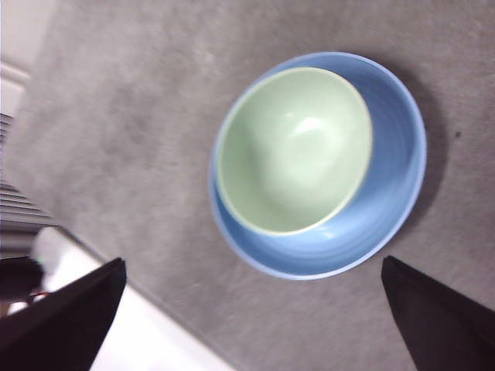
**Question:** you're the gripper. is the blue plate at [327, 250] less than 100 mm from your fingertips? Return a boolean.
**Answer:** false

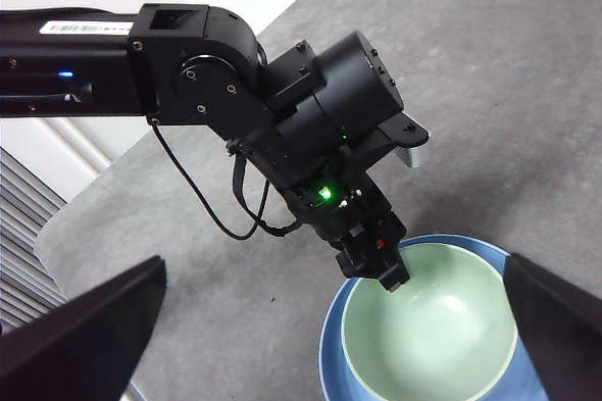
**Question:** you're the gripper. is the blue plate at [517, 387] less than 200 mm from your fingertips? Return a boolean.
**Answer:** false

